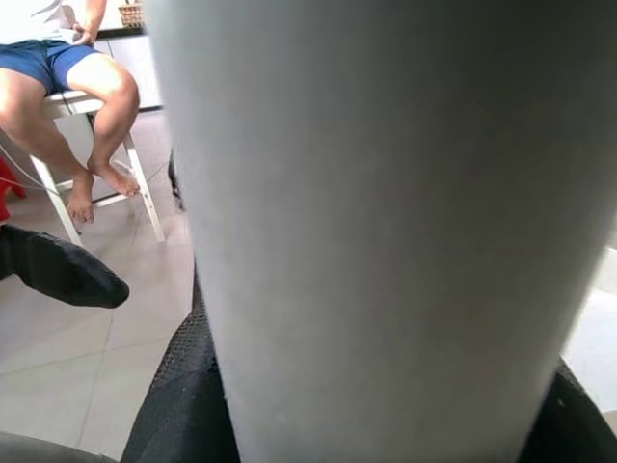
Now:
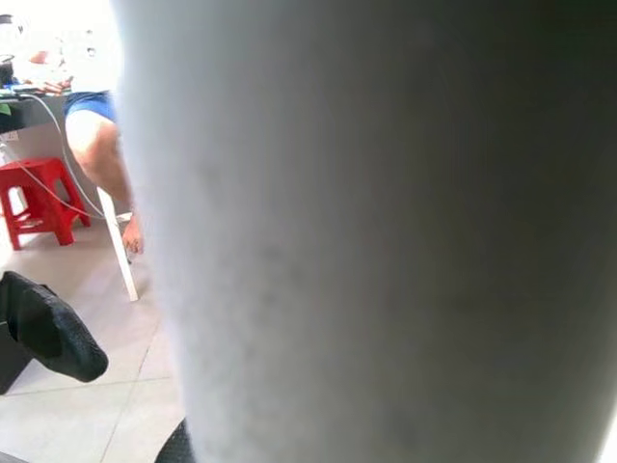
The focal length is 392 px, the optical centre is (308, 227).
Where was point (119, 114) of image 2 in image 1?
moved
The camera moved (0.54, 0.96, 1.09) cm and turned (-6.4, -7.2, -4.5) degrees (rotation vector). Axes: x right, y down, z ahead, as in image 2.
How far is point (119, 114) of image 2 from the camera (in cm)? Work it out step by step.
In image 1: it moved, so can't triangulate
Depth ~ 6.3 cm
